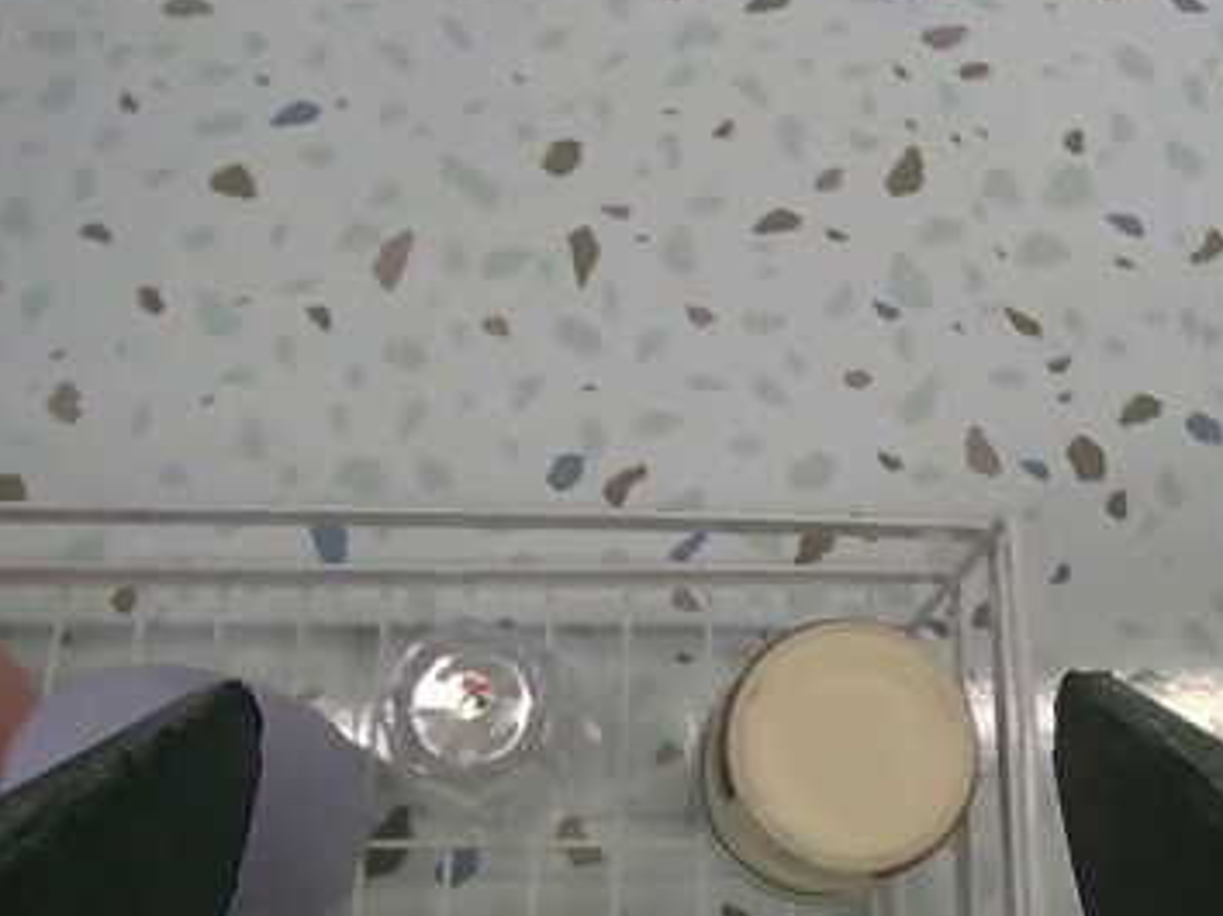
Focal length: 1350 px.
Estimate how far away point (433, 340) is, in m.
0.515
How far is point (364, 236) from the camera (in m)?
0.527
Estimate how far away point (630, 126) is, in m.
0.550
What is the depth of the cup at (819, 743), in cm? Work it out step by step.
Real size ≈ 6.4 cm
Endpoints: (746, 670), (927, 851)
Size in the image = √((927 - 746)² + (851 - 670)²) = 256 px
Depth = focal length · real size / size in the image = 1350 · 6.4 / 256 = 33.8 cm
